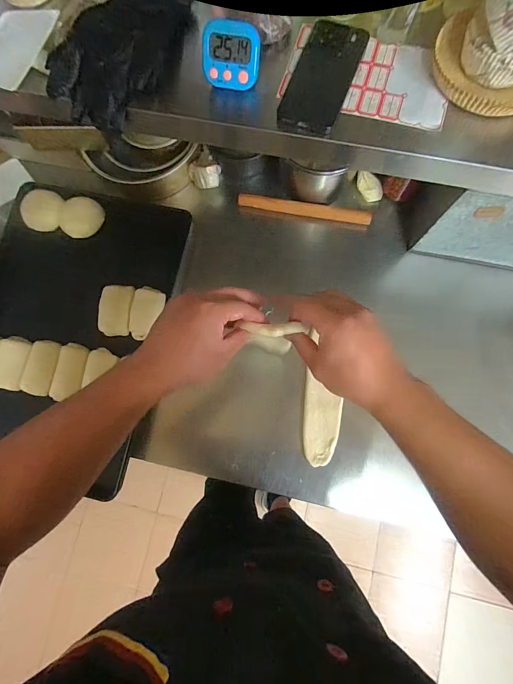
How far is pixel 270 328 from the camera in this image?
1.197 ft

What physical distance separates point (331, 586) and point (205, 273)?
654 mm

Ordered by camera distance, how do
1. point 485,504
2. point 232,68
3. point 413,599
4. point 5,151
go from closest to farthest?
point 485,504
point 232,68
point 5,151
point 413,599

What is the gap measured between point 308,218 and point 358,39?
0.348 metres

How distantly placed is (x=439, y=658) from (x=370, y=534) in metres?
0.480

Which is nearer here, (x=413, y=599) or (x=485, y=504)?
(x=485, y=504)

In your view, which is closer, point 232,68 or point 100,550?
point 232,68

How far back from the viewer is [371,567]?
1.268m

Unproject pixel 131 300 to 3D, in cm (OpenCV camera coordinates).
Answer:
(-25.2, -8.5, 66.4)

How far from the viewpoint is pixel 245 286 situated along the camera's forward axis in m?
0.818

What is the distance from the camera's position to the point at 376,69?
418 millimetres

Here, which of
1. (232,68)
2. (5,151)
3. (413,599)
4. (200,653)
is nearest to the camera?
(200,653)

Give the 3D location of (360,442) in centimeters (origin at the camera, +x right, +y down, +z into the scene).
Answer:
(20.4, 19.6, 64.3)

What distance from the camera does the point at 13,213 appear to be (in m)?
0.719

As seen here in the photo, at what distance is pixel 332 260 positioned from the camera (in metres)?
0.760

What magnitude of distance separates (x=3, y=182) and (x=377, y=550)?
167.8cm

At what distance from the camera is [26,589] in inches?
49.21

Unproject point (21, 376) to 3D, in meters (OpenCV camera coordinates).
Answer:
(-0.465, 0.068, 0.650)

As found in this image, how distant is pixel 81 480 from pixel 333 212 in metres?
0.685

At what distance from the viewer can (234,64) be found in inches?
15.66

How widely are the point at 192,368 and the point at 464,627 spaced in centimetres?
157.3

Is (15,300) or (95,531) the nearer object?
(15,300)

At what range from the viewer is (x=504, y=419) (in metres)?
0.655
